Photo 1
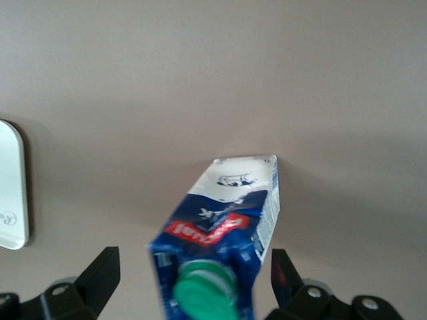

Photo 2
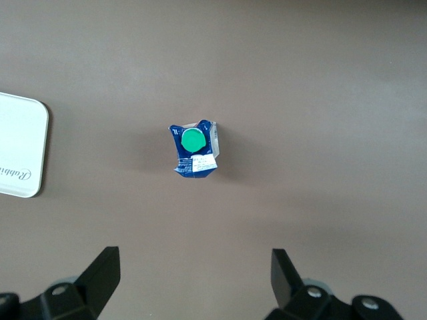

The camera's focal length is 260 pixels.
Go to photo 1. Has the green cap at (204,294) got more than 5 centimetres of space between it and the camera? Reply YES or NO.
YES
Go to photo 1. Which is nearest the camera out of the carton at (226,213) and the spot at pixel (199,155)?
the carton at (226,213)
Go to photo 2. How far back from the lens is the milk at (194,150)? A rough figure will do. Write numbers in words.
thirty-six centimetres
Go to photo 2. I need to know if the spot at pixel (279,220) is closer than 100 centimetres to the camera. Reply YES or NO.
YES
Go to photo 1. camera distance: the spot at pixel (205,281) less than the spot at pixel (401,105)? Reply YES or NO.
YES
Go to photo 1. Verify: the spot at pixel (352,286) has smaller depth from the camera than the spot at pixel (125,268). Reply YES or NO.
YES
